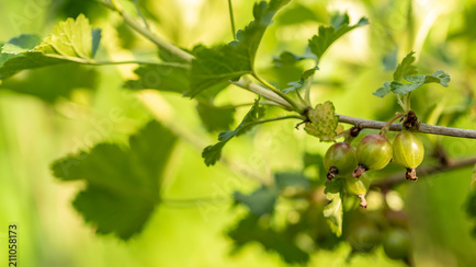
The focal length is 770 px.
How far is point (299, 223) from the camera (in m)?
0.407
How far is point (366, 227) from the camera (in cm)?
35.8
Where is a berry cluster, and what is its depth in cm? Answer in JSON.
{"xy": [372, 160], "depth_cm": 27.5}
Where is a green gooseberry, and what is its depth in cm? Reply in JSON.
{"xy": [408, 152], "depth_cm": 27.6}
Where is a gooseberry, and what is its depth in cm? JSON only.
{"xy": [373, 153], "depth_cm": 27.4}
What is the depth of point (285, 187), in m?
0.412
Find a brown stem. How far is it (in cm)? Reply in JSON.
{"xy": [442, 130], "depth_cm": 26.2}
